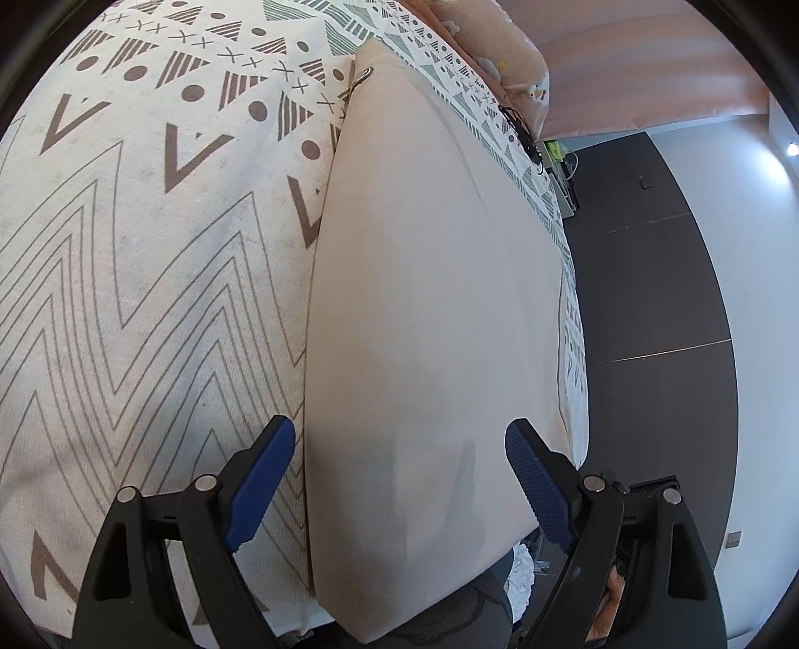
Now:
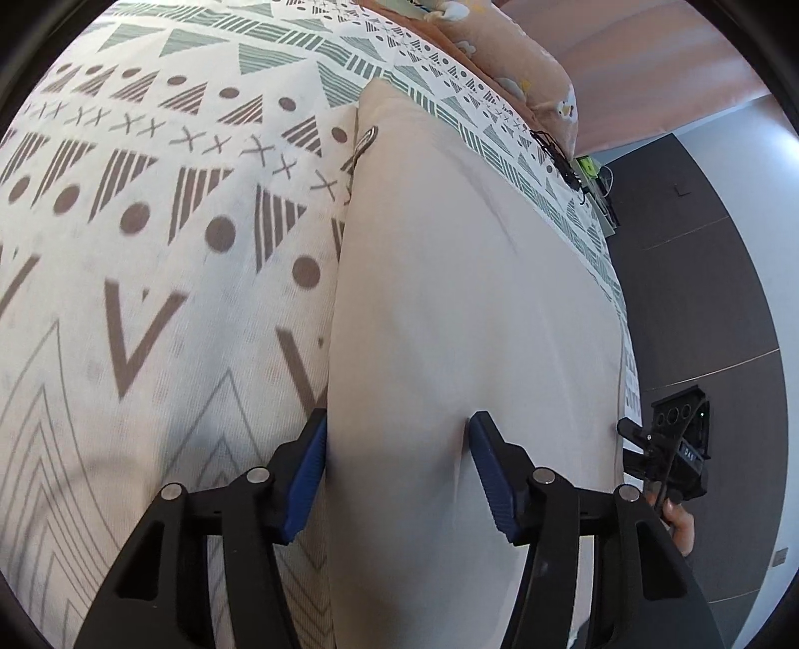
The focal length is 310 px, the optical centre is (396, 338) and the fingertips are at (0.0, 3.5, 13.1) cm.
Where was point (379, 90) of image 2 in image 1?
[373, 47]
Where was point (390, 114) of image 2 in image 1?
[383, 63]
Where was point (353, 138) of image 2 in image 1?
[348, 78]
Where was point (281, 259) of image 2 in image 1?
[294, 138]
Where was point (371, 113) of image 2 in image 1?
[367, 61]
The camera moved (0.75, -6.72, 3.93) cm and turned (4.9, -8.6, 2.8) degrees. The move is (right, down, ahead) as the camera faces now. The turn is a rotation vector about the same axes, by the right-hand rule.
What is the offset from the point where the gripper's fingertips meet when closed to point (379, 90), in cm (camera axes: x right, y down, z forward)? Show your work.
Match in image 1: (373, 47)
Lens distortion: too large to triangulate
Depth by eye ≈ 18.4 cm
Right of the camera ≈ -1.4 cm
Down from the camera ≈ -19.4 cm
From the fingertips = (right, down, depth) - fingertips = (-1.4, -19.4, 18.4) - (0.0, 3.5, 13.1) = (-1.4, -22.9, 5.3) cm
Would the fingertips close on that exact spot? no
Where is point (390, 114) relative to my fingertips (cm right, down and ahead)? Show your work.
Match in image 1: (383, 63)
Lens distortion: too large to triangulate
Depth by eye ≈ 17.4 cm
Right of the camera ≈ -0.4 cm
Down from the camera ≈ -15.6 cm
From the fingertips = (right, down, depth) - fingertips = (-0.4, -15.6, 17.4) - (0.0, 3.5, 13.1) = (-0.4, -19.1, 4.3) cm
Would the fingertips close on that exact spot? no
